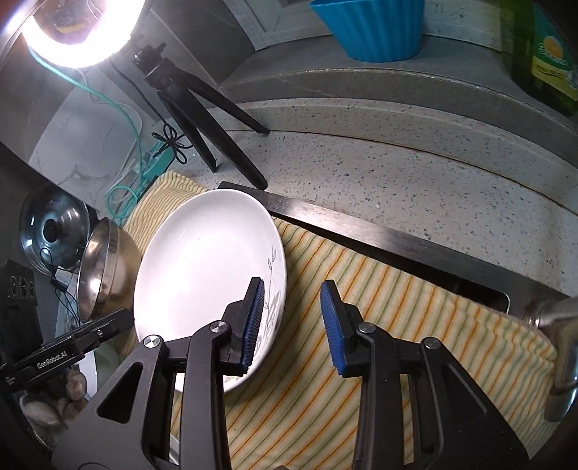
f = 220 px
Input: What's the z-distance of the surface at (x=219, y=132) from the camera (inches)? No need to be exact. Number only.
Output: 8
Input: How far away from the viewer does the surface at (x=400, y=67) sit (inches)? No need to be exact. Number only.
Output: 5
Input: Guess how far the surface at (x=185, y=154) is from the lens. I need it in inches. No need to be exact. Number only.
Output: 15
